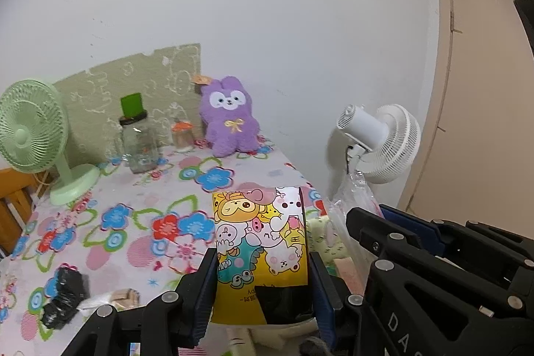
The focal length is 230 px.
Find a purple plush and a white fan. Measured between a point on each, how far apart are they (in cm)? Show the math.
Purple plush: at (229, 115), depth ≈ 51.2 cm
White fan: at (380, 142), depth ≈ 63.1 cm
Difference across the image ≈ 45.0 cm
Depth difference = 63.1 - 51.2 = 11.9 cm
Total distance = √(difference across the image² + depth difference²) = √(45.0² + 11.9²) = 46.5 cm
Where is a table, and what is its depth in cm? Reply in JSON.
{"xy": [126, 233], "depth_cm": 33.7}
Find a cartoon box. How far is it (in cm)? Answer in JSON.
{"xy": [260, 237], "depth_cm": 10.5}
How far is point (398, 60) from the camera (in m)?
0.690
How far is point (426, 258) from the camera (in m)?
0.064
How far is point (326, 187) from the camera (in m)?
0.957
